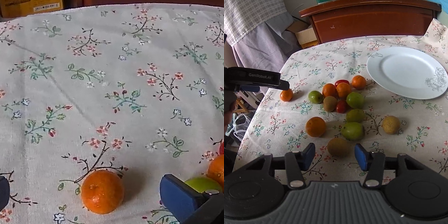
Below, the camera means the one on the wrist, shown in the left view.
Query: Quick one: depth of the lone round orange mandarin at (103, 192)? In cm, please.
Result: 17.8 cm
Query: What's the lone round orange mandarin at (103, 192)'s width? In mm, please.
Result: 33 mm
